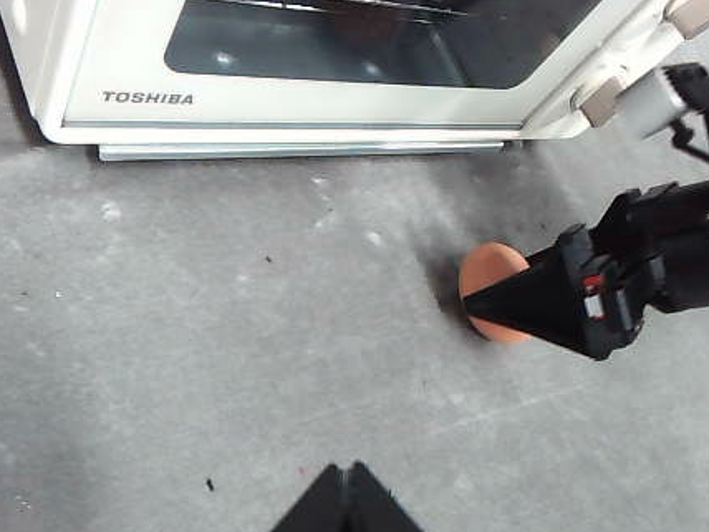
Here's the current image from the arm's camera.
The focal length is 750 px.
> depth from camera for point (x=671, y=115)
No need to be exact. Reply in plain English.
Approximately 354 mm.
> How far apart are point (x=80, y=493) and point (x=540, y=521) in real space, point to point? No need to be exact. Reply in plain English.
Somewhere around 228 mm.
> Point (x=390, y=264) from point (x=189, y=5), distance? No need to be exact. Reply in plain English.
Around 186 mm.
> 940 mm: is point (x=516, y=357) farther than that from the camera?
Nope.
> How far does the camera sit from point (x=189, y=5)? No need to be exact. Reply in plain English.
Estimated at 292 mm.
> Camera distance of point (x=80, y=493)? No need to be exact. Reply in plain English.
284 mm, roughly.
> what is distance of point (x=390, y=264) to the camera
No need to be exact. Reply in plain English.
427 mm from the camera.
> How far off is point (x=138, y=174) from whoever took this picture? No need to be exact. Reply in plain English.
It's about 375 mm away.
